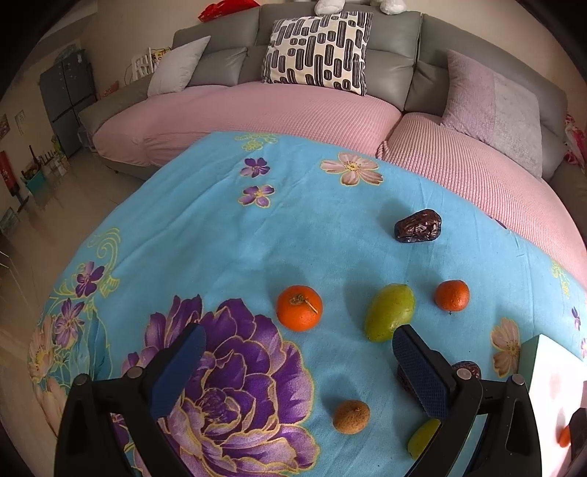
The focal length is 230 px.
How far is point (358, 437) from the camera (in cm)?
12.1
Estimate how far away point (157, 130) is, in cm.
55.8
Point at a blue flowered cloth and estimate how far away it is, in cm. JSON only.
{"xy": [247, 216], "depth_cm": 23.9}
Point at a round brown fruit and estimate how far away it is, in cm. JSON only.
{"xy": [353, 414], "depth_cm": 11.7}
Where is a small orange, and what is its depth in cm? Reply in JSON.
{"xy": [298, 310], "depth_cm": 15.8}
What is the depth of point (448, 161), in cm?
34.5
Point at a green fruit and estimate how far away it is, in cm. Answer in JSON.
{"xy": [392, 307], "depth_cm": 15.3}
